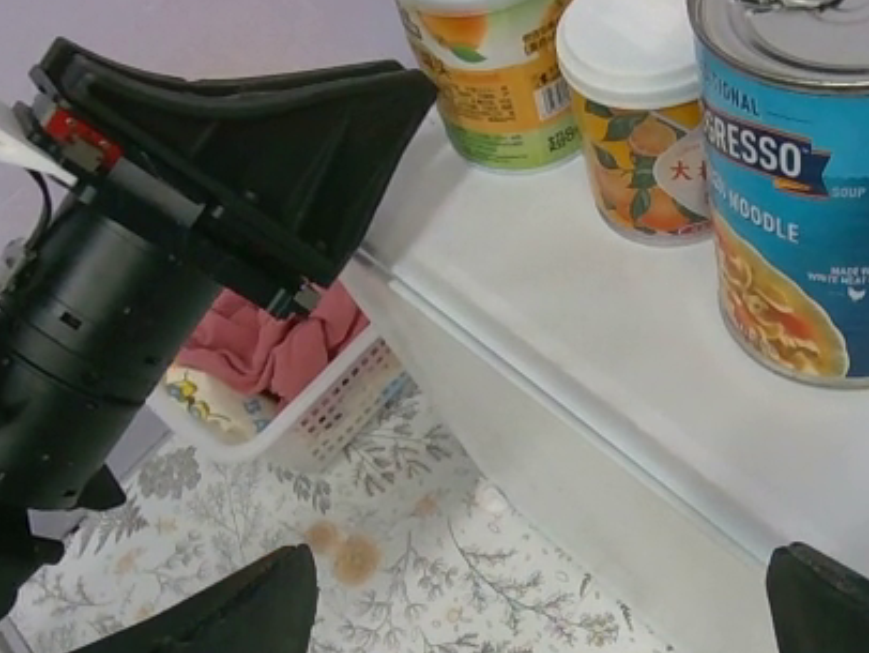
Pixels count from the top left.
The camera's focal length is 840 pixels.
distance left right from fingers to the small jar located at [628, 48]? In centimeters, please. Right 2.5 centimeters
find the forward offset of the small jar located at [628, 48] from the fingertips along the approach axis
In centimeters, please. Approximately 17.8 centimeters
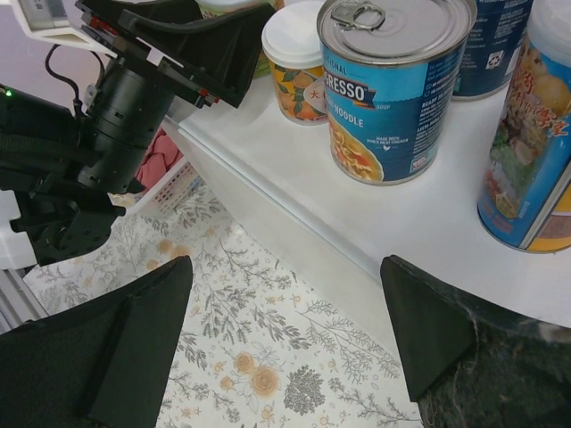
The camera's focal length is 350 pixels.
distance left right from fingers to the blue can located at [496, 35]? In centimeters, please. Right 13.4 centimeters
find the forward offset of the small jar located at [290, 39] from the fingertips along the approach axis
In centimeters, please. Approximately 18.1 centimeters
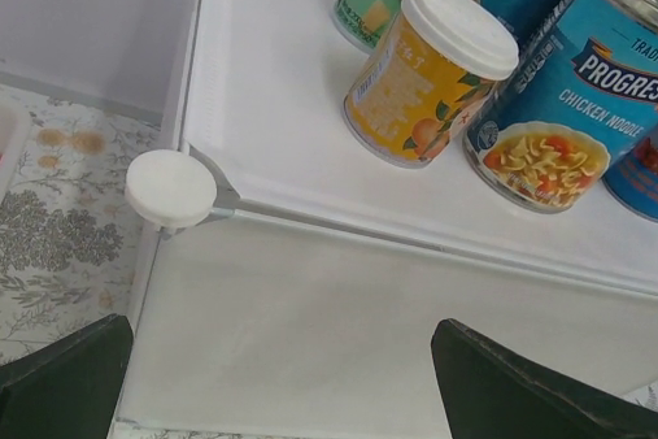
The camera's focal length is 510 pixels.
distance left right from fingers to the blue can located at [610, 65]? In centimeters, please. Right 16.2 centimeters
find the forward offset of the blue can located at [610, 65] from the fingertips along the approach axis
In centimeters, please. Approximately 15.0 centimeters
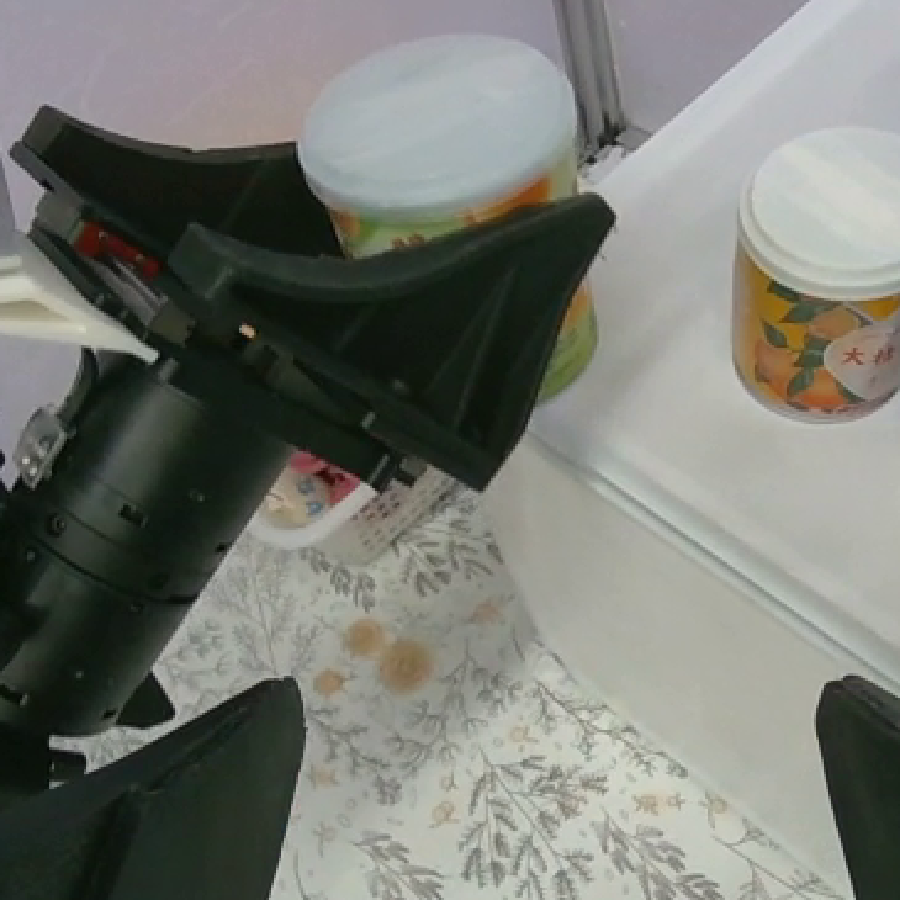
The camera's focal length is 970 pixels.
distance left right from fingers to the small jar located at [849, 210]? In centimeters, please. Right 8.5 centimeters
find the forward offset of the small jar located at [849, 210] from the fingertips along the approach axis
In centimeters, please. Approximately 18.9 centimeters
